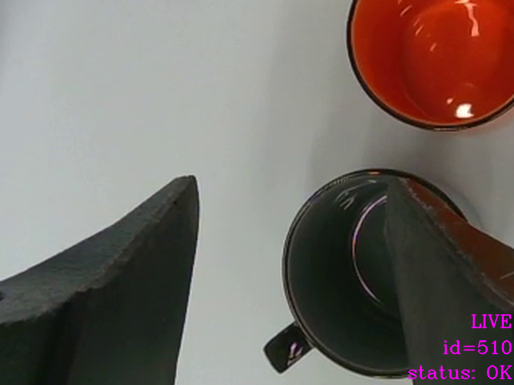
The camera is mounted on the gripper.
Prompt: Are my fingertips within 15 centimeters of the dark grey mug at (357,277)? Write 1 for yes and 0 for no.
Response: 0

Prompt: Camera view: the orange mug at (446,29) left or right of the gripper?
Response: Right.

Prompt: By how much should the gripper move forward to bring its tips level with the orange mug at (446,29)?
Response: Approximately 16.2 centimeters.

